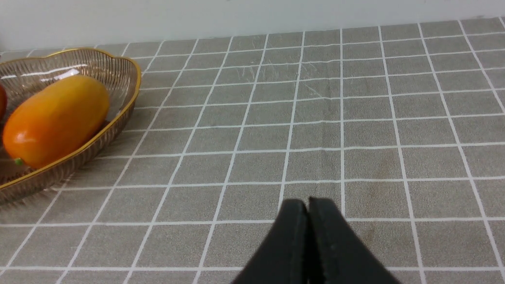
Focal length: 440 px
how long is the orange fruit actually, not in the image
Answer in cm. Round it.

11

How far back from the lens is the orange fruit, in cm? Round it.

37

